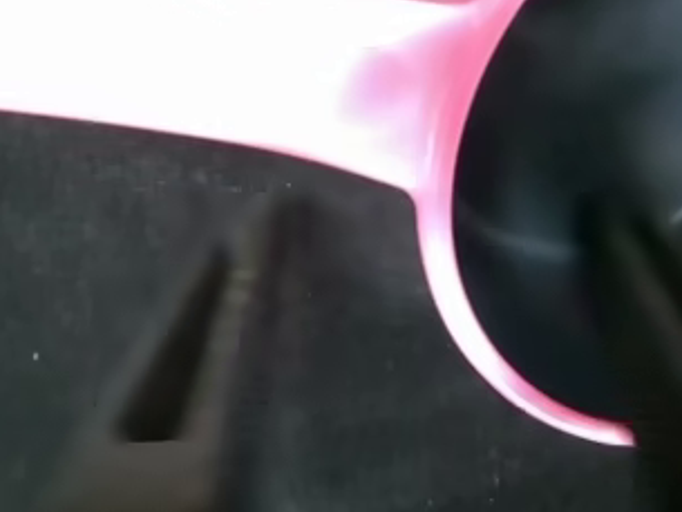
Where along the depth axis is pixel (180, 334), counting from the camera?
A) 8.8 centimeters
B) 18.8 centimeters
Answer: A
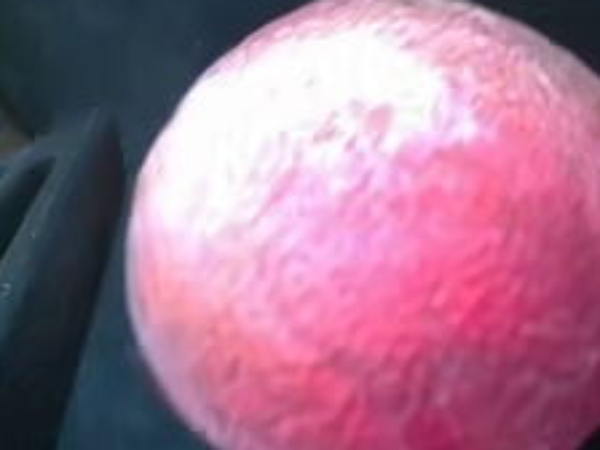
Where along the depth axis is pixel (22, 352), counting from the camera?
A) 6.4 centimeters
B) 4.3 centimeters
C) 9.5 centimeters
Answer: C
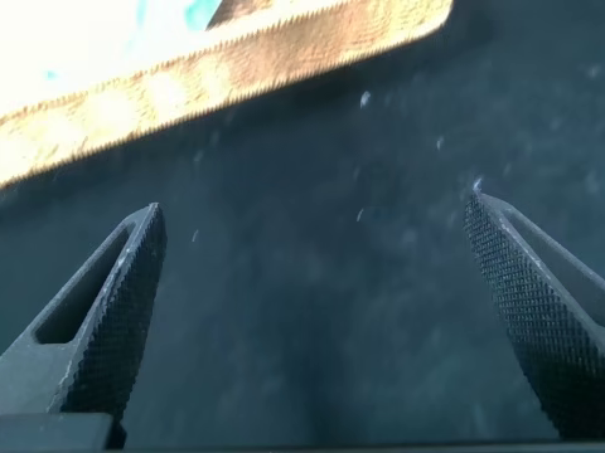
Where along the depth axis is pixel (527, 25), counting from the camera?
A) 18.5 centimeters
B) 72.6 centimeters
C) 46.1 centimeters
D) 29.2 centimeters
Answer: D
